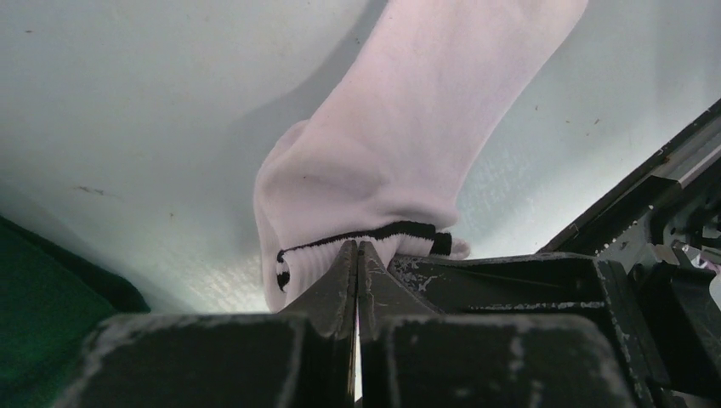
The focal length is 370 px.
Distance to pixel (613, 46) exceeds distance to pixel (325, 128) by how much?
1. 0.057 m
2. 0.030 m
1. 0.057 m
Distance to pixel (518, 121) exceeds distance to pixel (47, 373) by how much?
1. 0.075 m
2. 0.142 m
1. 0.075 m
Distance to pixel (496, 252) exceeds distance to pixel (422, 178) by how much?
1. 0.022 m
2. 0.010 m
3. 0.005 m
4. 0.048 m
4. 0.048 m
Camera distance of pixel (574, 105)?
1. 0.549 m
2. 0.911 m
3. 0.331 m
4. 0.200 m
4. 0.200 m
